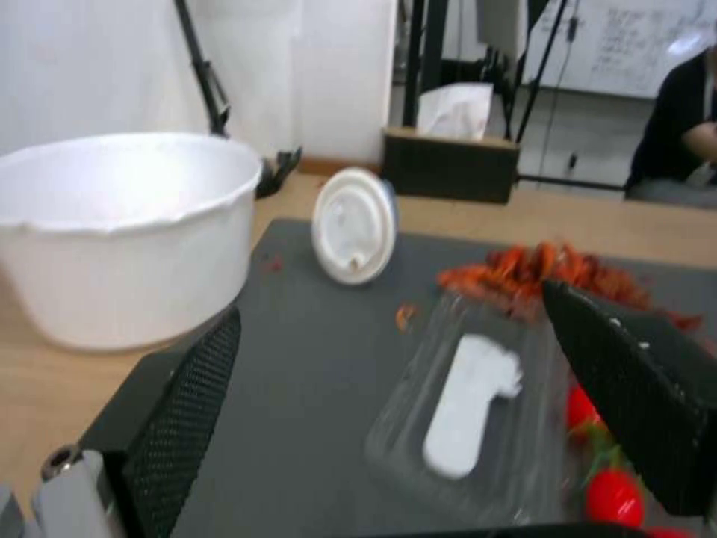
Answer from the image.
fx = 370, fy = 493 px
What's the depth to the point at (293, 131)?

approximately 74.3 cm

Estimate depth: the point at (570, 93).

approximately 251.8 cm

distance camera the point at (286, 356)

approximately 31.6 cm

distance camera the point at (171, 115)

approximately 76.5 cm

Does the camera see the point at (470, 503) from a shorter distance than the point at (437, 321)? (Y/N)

Y

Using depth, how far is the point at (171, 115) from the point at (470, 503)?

approximately 79.8 cm

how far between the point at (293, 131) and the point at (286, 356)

approximately 51.0 cm

